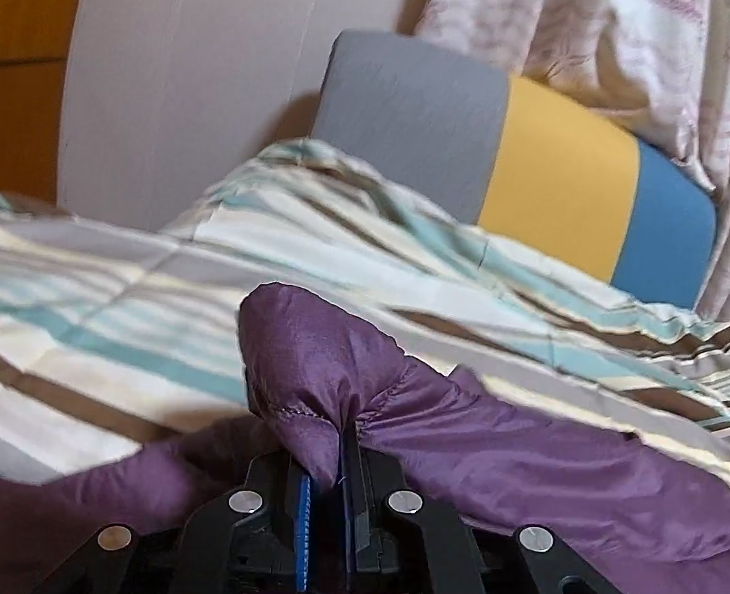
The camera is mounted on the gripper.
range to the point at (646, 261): 35.7 inches
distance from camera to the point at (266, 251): 16.8 inches
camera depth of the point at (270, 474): 3.4 inches
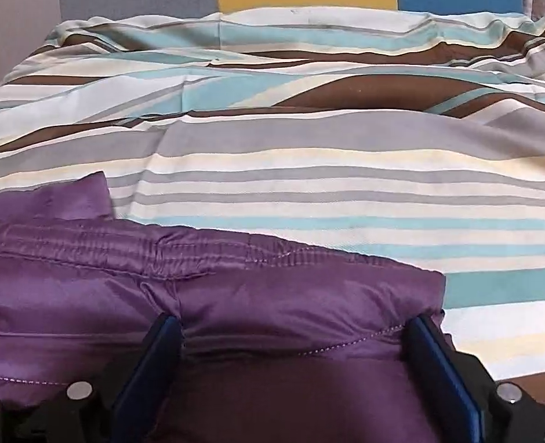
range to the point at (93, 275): 4.4 inches
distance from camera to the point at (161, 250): 4.8 inches
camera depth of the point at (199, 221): 7.2 inches
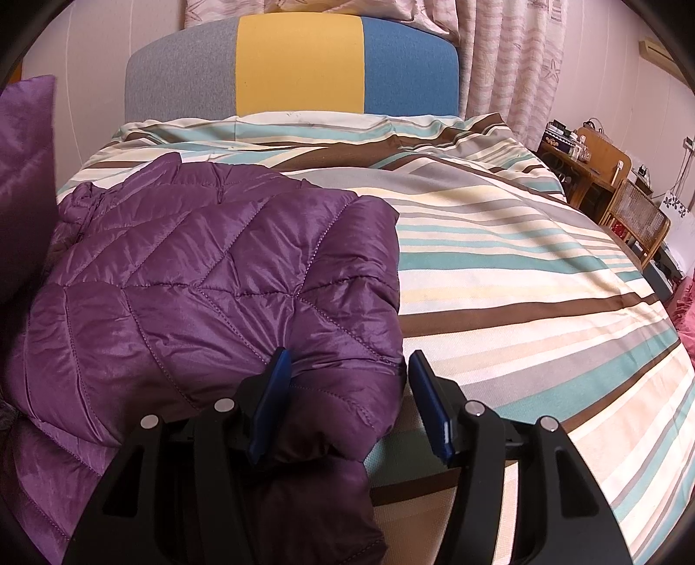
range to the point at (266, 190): 7.4 inches
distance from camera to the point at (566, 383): 4.7 inches
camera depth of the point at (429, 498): 3.3 inches
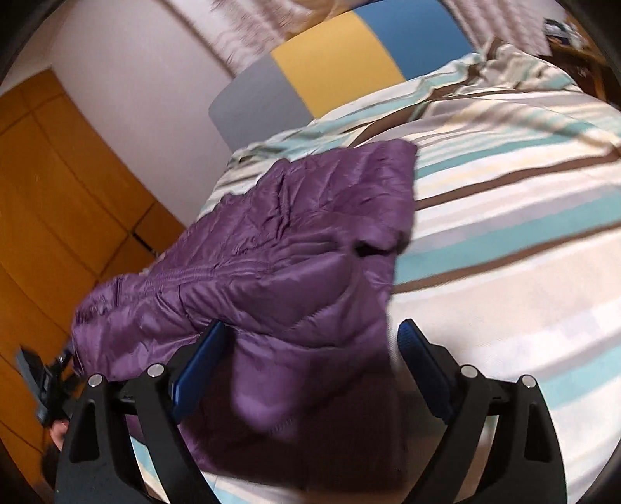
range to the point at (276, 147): 32.2 inches
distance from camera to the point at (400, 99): 25.6 inches
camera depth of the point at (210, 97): 40.0 inches
